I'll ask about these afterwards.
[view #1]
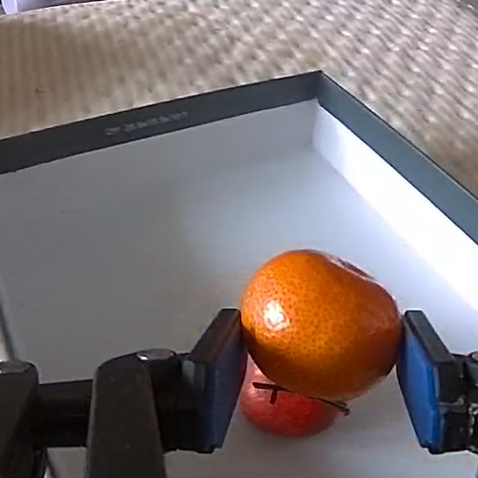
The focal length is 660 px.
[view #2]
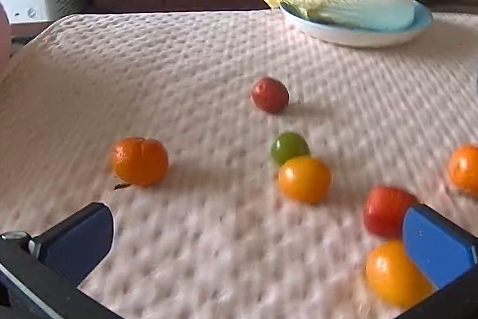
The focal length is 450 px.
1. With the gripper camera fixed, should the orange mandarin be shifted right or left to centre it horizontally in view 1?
Left
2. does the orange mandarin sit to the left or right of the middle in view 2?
Left
